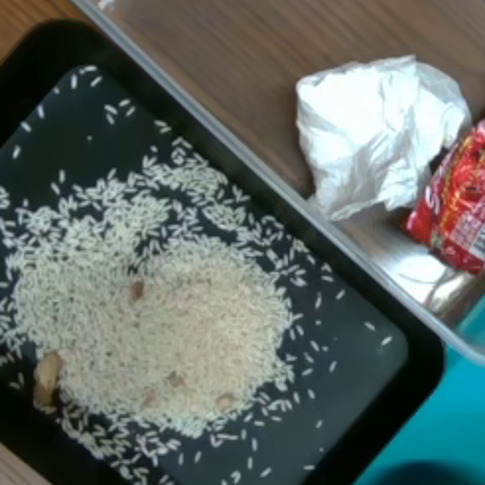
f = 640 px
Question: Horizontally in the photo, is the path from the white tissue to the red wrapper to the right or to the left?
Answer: right

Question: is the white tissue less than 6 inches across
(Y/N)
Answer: Y

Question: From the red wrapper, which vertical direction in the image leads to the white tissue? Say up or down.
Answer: up

